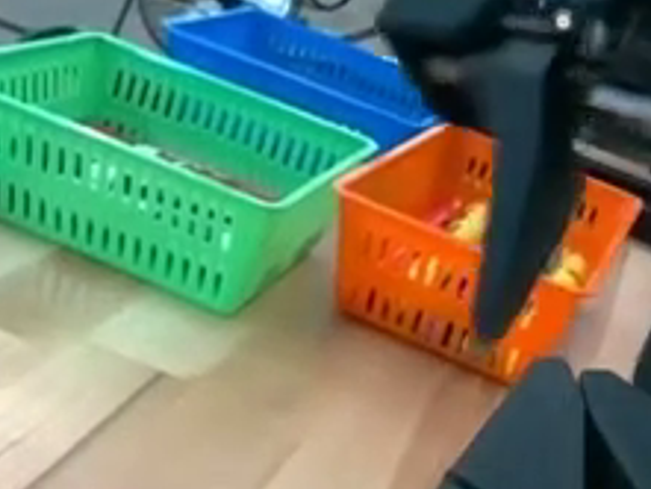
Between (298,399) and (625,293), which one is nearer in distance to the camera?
(298,399)

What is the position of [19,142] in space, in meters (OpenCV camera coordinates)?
(-0.112, -0.038, 0.384)

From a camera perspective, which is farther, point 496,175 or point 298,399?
point 298,399

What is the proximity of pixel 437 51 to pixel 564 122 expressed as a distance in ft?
0.147

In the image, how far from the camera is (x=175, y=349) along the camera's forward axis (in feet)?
1.174

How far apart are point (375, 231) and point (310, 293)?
0.170 feet

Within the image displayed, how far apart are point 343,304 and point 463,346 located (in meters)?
0.055

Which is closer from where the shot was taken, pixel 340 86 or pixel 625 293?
pixel 625 293

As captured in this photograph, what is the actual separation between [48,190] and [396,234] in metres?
0.133

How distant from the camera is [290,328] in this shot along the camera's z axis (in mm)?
389

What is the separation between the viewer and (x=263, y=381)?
1.158ft

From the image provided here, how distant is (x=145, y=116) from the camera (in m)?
0.477

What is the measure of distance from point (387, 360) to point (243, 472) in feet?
0.319

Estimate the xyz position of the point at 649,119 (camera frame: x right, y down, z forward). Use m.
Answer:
(0.093, -0.036, 0.262)

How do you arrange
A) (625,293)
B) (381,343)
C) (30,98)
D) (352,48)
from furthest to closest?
1. (352,48)
2. (625,293)
3. (30,98)
4. (381,343)

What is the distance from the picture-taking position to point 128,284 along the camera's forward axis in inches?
15.38

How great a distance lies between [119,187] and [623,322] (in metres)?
0.253

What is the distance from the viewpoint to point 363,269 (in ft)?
1.287

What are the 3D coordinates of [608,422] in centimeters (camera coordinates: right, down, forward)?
(2.6, 1.7, 8.6)

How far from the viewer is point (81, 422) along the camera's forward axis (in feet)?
1.019

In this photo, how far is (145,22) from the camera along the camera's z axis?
332.2 centimetres

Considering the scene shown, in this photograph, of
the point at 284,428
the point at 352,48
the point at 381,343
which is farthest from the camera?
the point at 352,48

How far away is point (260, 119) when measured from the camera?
457 millimetres
